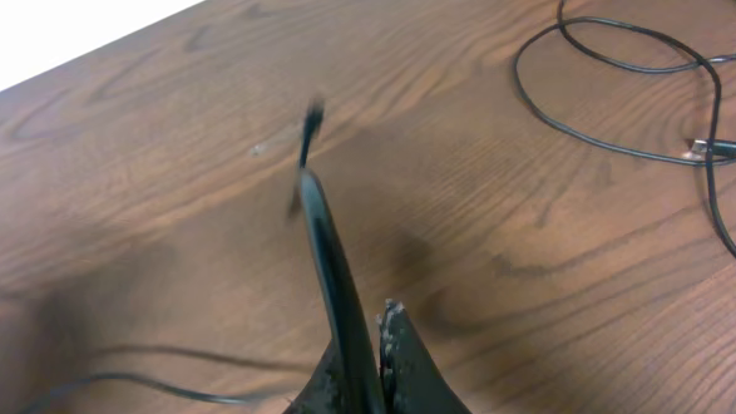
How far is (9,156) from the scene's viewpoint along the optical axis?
0.48 m

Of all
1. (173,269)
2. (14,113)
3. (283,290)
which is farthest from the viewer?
(14,113)

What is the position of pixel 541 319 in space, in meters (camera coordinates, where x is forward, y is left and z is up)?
(0.311, -0.132, -0.086)

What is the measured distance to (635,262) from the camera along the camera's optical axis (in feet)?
1.05

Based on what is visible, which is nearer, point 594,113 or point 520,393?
point 520,393

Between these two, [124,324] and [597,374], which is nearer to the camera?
[597,374]

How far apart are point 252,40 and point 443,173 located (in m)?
0.32

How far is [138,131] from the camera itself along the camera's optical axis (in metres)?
0.47

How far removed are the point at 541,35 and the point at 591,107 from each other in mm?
112

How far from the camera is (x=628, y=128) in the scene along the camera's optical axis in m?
0.38

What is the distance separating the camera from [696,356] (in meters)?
0.29

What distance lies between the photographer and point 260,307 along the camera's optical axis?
346 mm

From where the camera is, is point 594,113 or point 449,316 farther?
point 594,113

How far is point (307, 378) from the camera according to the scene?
0.31m

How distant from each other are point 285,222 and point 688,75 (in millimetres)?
424

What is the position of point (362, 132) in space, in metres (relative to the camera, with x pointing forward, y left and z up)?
(0.422, 0.005, 0.078)

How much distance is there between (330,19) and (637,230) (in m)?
0.42

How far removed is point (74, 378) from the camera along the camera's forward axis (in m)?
0.34

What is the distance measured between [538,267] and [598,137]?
5.85 inches

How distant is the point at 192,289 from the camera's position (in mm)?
363

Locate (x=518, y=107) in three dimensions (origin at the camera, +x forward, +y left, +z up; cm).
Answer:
(41.0, -15.2, 10.1)

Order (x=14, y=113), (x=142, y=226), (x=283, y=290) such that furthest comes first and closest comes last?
(x=14, y=113)
(x=142, y=226)
(x=283, y=290)

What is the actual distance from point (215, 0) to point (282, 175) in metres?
0.34
